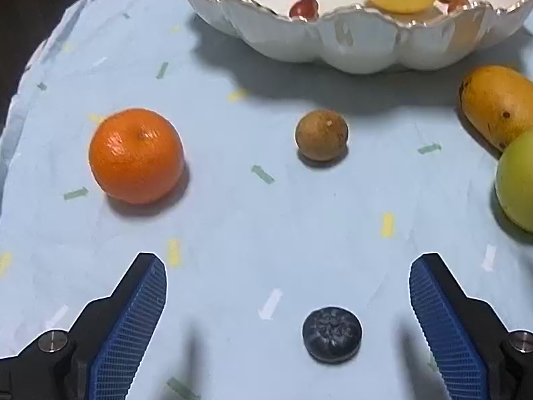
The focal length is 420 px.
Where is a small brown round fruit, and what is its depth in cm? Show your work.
Pixel: (320, 132)
Opposite edges: (295, 136), (348, 136)
Apparent size = 348 − 295 = 53 px
Actual size ≈ 2.6 cm
Distance = focal length × actual size / apparent size = 420 × 2.6 / 53 = 20.6 cm
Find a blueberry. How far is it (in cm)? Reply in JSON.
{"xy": [331, 330], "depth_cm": 13.8}
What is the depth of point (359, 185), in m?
0.199
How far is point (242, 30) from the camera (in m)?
0.224
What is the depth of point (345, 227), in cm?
18.2
